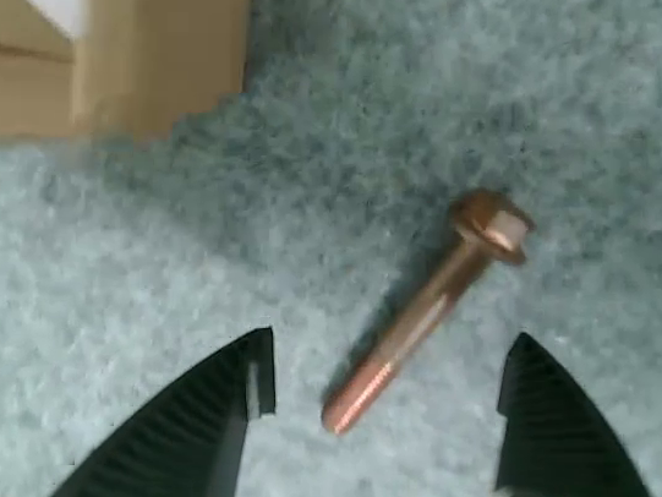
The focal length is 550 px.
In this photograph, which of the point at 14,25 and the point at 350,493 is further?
the point at 350,493

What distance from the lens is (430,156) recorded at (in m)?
0.132

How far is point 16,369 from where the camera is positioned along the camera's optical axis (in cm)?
15.9

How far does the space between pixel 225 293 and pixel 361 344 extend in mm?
39

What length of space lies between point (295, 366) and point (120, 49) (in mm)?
105

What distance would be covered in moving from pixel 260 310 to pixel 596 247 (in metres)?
0.085

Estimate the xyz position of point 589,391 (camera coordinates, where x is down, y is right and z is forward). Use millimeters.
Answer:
(38, 68, 149)

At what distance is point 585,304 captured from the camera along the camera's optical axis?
14.2 cm

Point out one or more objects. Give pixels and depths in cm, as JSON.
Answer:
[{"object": "bolt", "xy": [426, 311], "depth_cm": 13.9}]

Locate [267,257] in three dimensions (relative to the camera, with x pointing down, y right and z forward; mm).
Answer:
(2, -17, 142)

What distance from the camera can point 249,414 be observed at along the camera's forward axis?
0.380 ft

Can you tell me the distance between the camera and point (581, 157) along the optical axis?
130 millimetres

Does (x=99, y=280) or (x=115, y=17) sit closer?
(x=115, y=17)

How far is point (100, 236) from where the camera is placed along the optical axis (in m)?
0.144

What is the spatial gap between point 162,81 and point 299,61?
2.16 inches

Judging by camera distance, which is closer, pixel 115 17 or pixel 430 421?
pixel 115 17

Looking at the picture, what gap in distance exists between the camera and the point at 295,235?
0.459 ft

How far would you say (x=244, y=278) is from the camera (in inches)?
5.70
